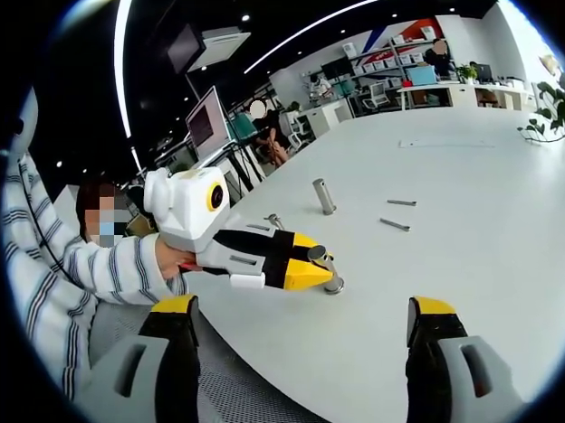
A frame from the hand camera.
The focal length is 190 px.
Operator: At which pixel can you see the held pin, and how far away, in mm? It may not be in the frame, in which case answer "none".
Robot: 323,266, 178 mm
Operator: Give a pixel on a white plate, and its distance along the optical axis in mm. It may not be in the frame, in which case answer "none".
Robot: none
